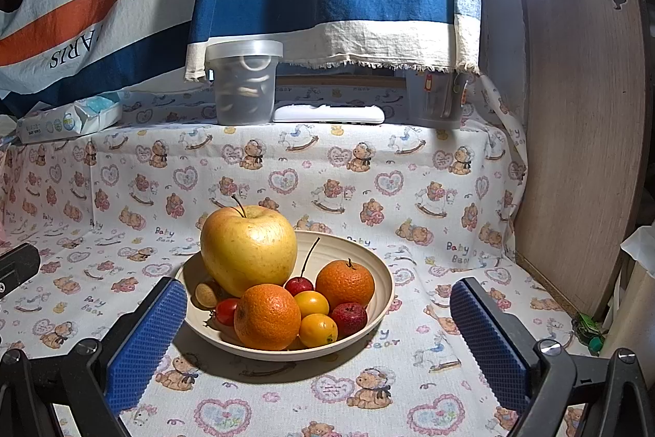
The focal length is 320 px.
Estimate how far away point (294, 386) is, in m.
0.180
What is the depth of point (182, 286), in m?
0.102
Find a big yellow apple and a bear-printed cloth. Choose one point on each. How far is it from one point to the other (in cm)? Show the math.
Big yellow apple: at (249, 245), depth ≈ 24.3 cm
Bear-printed cloth: at (395, 420), depth ≈ 15.0 cm
Offset in the image plane ≈ 13.9 cm
Depth offset = 24.3 − 15.0 = 9.3 cm
Total distance = √(offset in the image plane² + depth offset²) = √(13.9² + 9.3²) = 16.7 cm
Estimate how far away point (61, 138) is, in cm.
38.1
